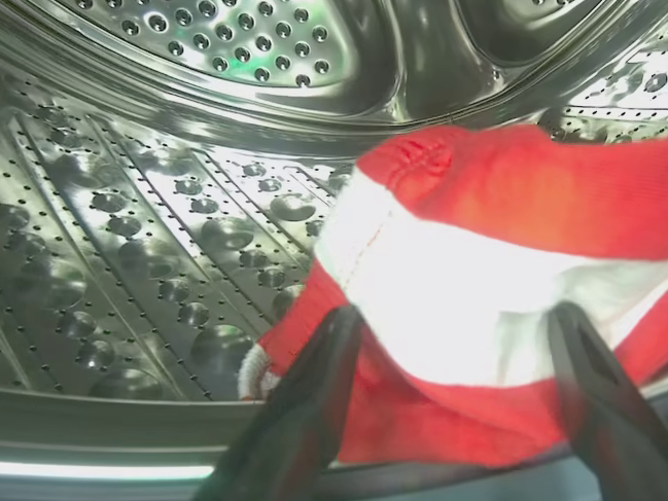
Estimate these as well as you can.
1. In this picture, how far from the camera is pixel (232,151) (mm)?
Somewhere near 341 millimetres.
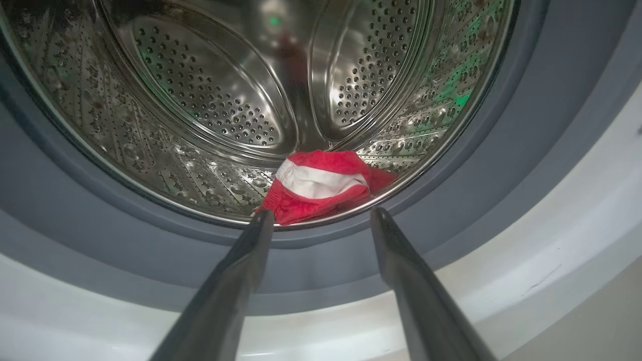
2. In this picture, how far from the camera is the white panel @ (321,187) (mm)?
Somewhere near 235 millimetres.
